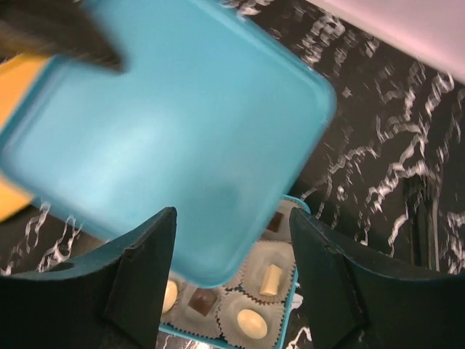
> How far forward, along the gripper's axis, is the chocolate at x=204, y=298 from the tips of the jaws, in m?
Counting only the direction the gripper points, the chocolate at x=204, y=298 is ahead of the jaw tips by 0.029 m.
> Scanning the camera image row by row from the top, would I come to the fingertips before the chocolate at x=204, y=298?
Yes.
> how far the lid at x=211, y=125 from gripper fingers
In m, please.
Measured at the fingertips, my distance to the lid at x=211, y=125 is 0.084 m.
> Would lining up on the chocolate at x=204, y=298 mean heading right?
No.
